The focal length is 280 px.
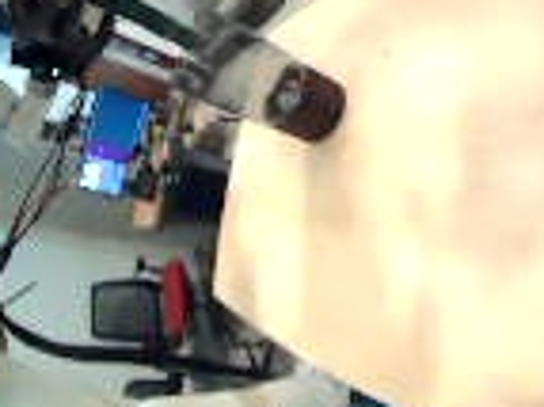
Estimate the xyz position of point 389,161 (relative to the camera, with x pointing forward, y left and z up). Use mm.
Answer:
(349, -152, 54)

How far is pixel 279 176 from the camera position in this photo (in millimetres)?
574

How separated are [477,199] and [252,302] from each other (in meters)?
0.481

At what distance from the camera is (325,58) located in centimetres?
51.7

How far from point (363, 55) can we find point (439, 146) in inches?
9.36

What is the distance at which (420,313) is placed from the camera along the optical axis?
284 millimetres

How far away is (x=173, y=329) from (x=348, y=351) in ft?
5.840

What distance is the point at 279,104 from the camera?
1.297ft

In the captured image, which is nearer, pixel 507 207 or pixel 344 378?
pixel 507 207

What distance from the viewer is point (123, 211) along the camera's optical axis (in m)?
2.494

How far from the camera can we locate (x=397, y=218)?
32.7 cm

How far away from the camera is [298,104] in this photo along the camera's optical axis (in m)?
0.400

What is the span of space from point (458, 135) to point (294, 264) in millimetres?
335

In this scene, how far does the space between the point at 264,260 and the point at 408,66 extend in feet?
1.434

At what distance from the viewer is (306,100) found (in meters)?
0.401

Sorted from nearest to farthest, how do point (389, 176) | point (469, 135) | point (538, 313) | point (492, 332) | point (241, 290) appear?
point (538, 313)
point (492, 332)
point (469, 135)
point (389, 176)
point (241, 290)

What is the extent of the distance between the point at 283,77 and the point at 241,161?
1.247 ft

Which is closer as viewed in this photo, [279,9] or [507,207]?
[507,207]

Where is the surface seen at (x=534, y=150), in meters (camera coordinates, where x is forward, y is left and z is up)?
(0.191, -0.246, 0.046)

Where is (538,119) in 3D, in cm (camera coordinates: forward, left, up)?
(18.7, -25.4, 7.9)

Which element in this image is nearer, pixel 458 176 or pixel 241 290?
pixel 458 176

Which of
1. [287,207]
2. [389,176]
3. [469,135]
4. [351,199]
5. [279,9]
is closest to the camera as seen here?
[469,135]

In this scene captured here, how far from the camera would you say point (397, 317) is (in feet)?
1.013
